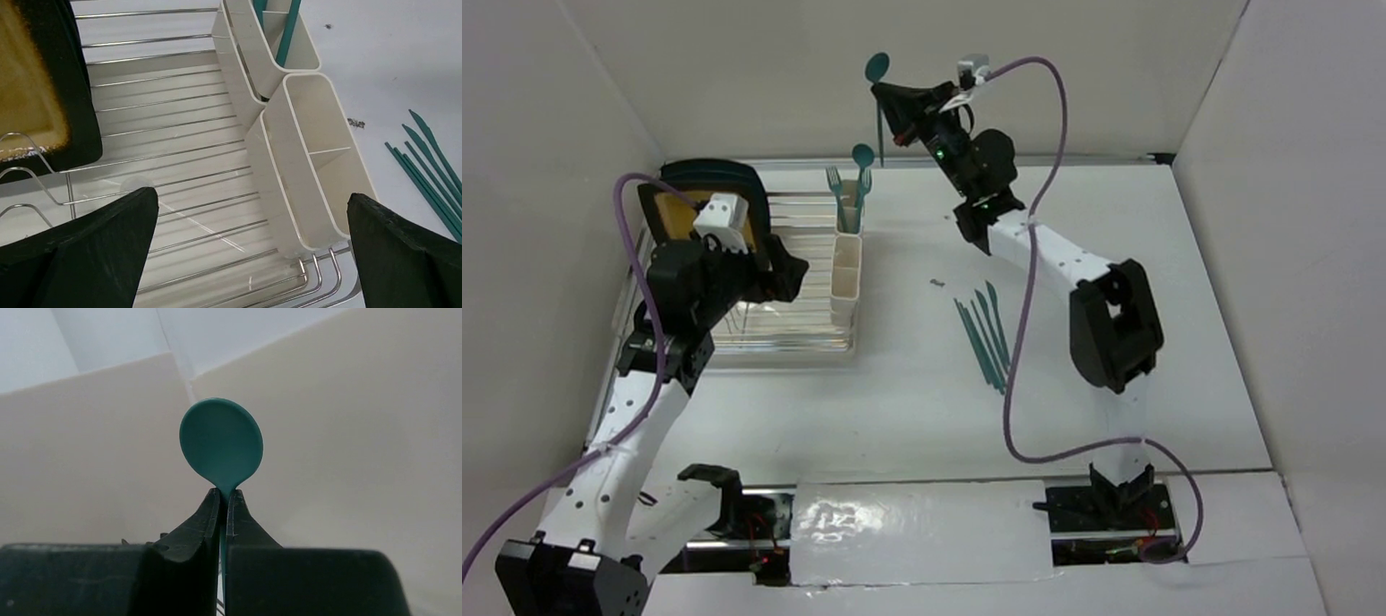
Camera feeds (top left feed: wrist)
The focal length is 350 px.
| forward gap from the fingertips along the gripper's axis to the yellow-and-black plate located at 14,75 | 11.1 centimeters |
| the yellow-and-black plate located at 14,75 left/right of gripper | left |
